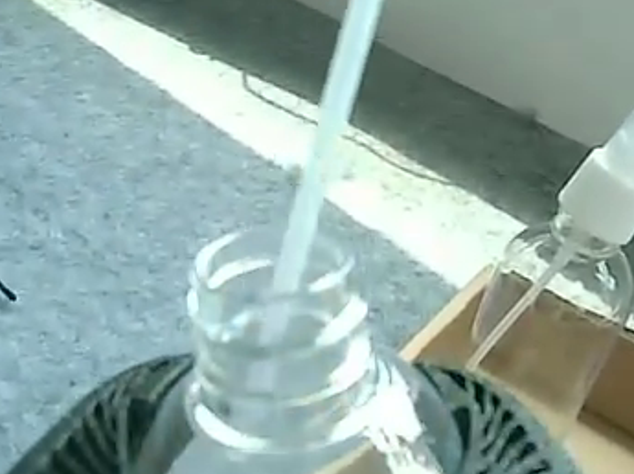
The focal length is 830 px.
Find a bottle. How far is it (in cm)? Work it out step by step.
Location: (300, 458)
Opposite edges: (148, 435), (454, 473)
Apparent span = √((454 - 148)² + (473 - 435)²) = 308 px
True span ≈ 3.9 cm
Depth = focal length × true span / apparent span = 830 × 3.9 / 308 = 10.5 cm
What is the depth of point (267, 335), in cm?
9.7
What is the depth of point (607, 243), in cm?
22.8
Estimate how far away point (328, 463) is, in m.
0.101
